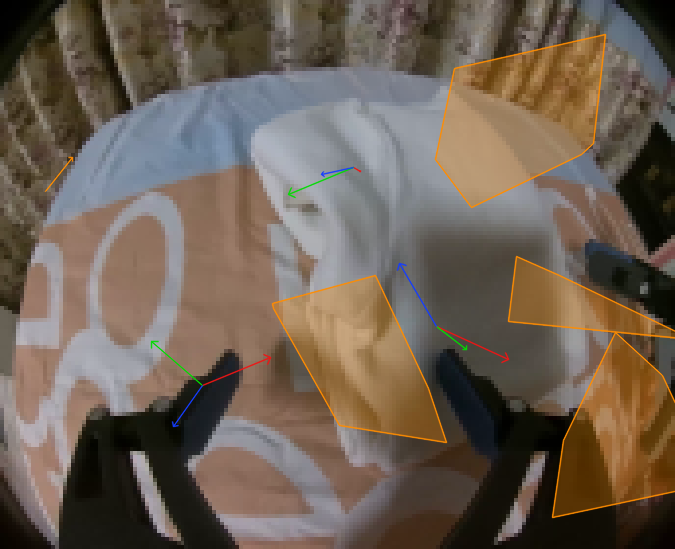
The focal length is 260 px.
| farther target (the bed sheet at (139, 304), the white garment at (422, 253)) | the bed sheet |
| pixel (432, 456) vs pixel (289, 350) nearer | pixel (432, 456) |
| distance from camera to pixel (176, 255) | 15.7 centimetres |
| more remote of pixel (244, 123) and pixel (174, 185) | pixel (244, 123) |
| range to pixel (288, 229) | 17.1 centimetres |
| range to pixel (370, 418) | 11.2 centimetres |
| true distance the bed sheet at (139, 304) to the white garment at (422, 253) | 17.9 centimetres |
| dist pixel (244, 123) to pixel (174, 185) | 10.2 centimetres |
